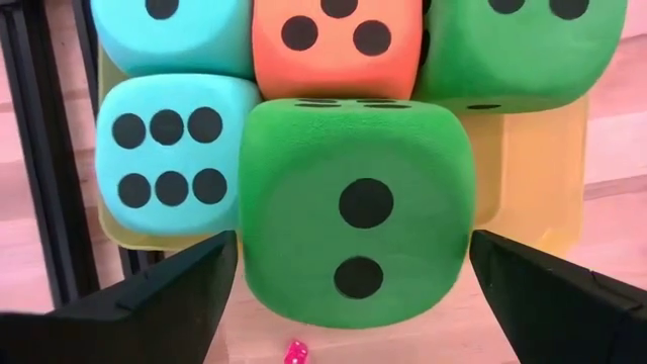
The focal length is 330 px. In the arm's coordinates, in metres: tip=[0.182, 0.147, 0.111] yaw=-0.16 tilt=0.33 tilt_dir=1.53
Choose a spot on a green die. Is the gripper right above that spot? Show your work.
Green die: pixel (354, 206)
Spot straight below the gripper: (356, 241)
Gap right in the picture ≈ -0.001 m
Gap up in the picture ≈ 0.013 m
Picture right, in the arm's axes = (cos(yaw), sin(yaw)) = (cos(-0.16), sin(-0.16)) = (0.987, -0.159)
Picture up, in the arm's axes = (-sin(yaw), cos(yaw)) = (0.159, 0.987)
Move = gap right × picture right + gap up × picture up = -0.001 × (0.987, -0.159) + 0.013 × (0.159, 0.987) = (0.001, 0.013) m
Target = tip + move = (0.182, 0.147) + (0.001, 0.013) = (0.183, 0.160) m
Distance to move = √(0.001² + 0.013²) = 0.013 m
Lined up (within 0.02 m)? 0.013 < 0.02, so yes
